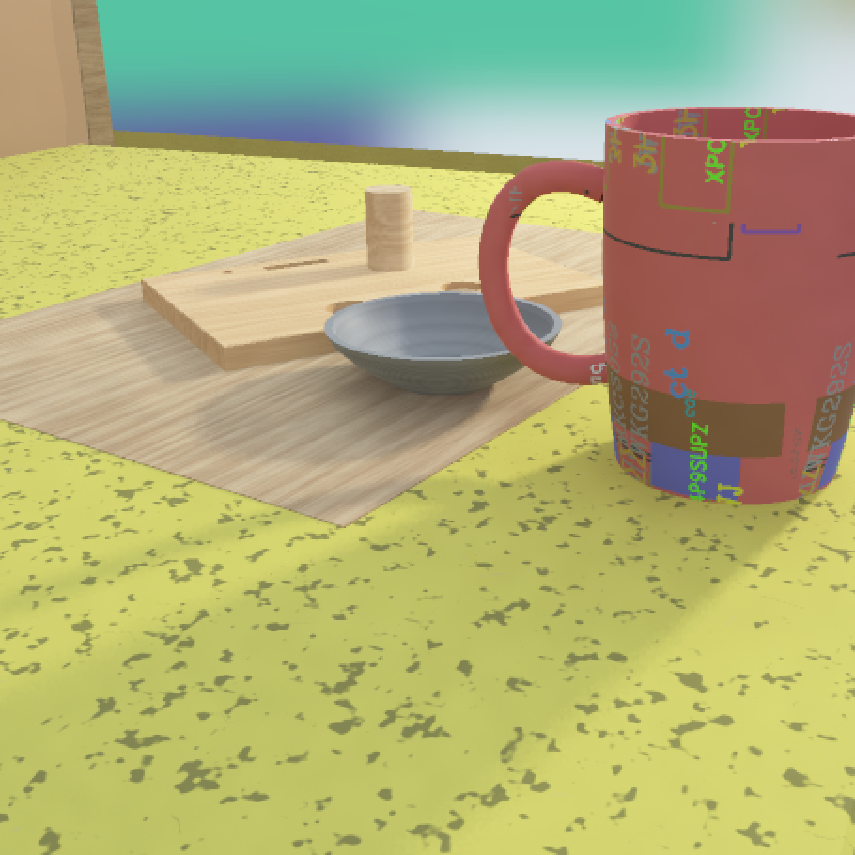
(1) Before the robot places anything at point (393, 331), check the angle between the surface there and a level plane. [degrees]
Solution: 40°
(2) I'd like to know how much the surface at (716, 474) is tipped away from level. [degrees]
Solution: 81°
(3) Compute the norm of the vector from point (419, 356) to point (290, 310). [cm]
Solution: 7 cm
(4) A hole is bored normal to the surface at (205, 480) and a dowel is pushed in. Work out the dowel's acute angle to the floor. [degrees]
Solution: 87°
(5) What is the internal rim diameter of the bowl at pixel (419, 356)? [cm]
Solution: 8 cm
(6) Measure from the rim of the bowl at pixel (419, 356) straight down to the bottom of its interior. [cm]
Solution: 2 cm
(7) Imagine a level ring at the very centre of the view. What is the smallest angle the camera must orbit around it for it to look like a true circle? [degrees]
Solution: 68°
